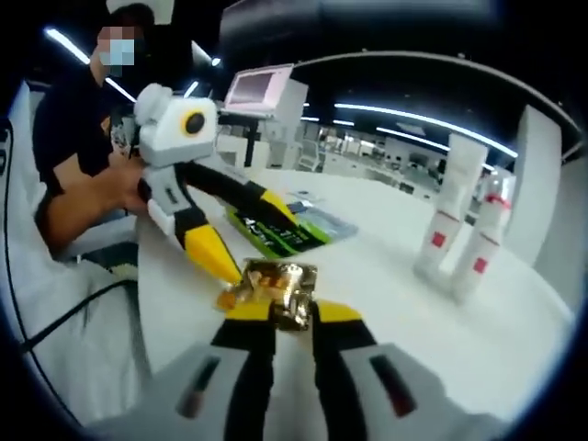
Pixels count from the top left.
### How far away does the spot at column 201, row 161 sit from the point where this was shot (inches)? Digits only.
7.0

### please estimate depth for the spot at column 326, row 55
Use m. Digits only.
2.573

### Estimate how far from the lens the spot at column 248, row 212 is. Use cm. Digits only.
19.0

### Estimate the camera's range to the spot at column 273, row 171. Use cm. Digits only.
59.8

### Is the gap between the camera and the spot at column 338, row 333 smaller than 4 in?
yes

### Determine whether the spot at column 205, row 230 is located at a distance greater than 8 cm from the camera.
yes

